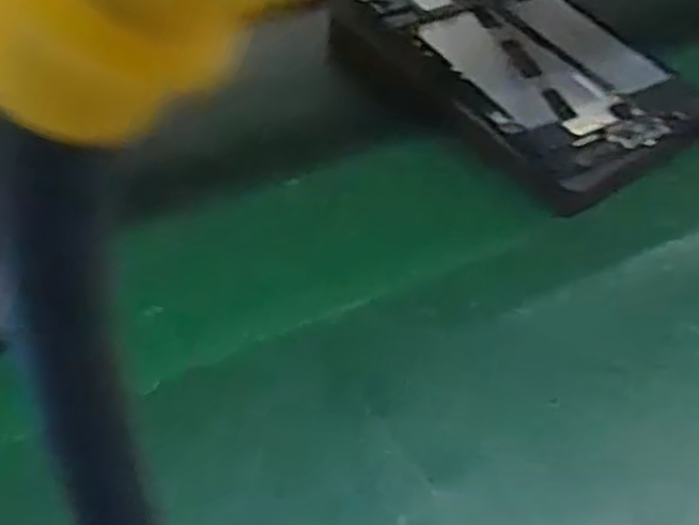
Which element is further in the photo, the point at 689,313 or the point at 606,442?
the point at 689,313

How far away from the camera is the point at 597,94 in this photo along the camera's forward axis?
1.795 ft

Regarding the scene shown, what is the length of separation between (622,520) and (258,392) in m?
0.176

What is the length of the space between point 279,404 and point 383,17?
0.314m

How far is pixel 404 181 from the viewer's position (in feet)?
1.700

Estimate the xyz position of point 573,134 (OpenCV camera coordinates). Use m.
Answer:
(0.138, -0.079, 0.523)

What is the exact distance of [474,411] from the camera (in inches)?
16.17

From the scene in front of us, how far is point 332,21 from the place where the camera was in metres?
0.617

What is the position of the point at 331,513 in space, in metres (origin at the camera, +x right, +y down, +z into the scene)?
(-0.008, 0.108, 0.368)

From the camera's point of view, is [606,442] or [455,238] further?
[455,238]

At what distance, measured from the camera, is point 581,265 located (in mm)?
470

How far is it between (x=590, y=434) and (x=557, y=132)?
0.200 m

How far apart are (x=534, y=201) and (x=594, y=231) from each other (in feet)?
0.124

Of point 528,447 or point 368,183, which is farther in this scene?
point 368,183

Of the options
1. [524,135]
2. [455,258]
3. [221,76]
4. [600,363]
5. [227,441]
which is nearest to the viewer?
[227,441]

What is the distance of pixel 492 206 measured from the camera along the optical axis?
49.8 cm

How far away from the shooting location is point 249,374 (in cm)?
42.1

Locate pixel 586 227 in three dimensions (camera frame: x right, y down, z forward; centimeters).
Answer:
(13.6, -2.0, 49.0)

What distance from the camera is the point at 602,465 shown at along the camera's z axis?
39.8cm

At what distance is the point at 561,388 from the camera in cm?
42.4

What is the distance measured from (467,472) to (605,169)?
8.50 inches

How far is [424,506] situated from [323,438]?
0.055 meters

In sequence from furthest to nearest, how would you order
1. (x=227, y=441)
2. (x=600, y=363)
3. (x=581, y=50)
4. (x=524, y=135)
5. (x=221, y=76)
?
(x=221, y=76) > (x=581, y=50) > (x=524, y=135) > (x=600, y=363) > (x=227, y=441)
